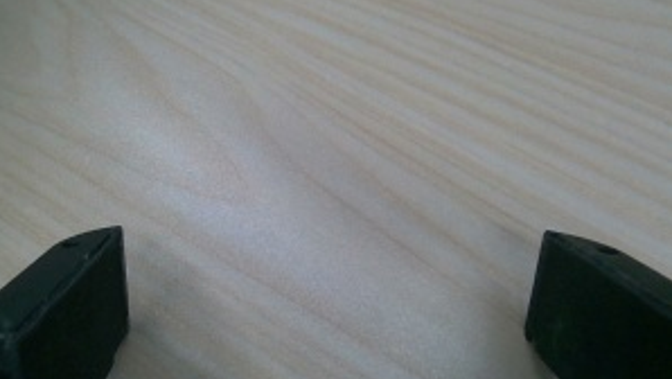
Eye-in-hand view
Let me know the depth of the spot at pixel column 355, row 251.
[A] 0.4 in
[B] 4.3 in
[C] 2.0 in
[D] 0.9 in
B
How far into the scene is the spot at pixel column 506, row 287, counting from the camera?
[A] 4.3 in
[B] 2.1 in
A
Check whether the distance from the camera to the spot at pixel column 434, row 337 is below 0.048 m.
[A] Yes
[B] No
B
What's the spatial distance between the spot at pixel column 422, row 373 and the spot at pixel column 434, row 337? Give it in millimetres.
8 mm.
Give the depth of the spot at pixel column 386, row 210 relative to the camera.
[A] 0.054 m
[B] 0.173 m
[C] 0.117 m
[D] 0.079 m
C
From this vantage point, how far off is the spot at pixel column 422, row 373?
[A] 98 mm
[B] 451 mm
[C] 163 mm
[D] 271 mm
A
